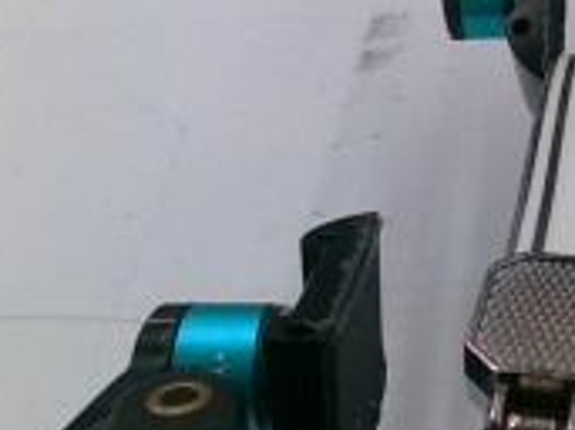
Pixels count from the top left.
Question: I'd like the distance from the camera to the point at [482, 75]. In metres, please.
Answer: 0.363 metres

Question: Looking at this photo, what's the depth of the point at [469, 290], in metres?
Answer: 0.281 metres

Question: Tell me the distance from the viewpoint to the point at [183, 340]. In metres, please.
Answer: 0.086 metres

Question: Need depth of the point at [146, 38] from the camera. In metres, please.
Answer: 0.451 metres

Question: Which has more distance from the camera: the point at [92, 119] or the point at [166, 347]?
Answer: The point at [92, 119]

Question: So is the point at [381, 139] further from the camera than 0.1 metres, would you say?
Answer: Yes

